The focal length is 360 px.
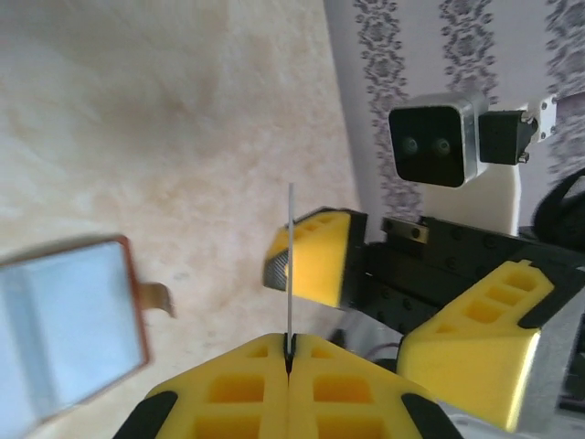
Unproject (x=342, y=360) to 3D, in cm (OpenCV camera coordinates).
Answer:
(1.2, 2.9, 7.6)

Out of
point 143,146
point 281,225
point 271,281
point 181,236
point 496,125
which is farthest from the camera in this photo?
point 281,225

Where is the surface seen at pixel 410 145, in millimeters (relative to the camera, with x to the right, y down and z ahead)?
(62, -38, 178)

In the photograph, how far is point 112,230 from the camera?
0.873 ft

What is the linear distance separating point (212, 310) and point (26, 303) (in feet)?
0.547

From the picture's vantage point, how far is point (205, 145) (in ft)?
1.148

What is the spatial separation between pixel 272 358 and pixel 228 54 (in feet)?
1.232

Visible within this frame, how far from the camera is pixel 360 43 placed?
24.49 inches

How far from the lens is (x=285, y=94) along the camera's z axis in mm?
480

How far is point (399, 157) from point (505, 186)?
0.167 ft

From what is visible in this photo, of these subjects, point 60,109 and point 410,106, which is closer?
point 410,106

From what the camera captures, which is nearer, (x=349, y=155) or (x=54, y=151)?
(x=54, y=151)

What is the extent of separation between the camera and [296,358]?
7.7cm

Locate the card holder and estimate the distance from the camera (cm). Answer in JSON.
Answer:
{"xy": [63, 329], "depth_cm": 22.3}

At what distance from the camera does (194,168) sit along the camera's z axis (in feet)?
1.105

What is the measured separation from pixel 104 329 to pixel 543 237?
0.939ft

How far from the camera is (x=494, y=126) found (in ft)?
0.514

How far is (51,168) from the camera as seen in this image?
23.1 centimetres
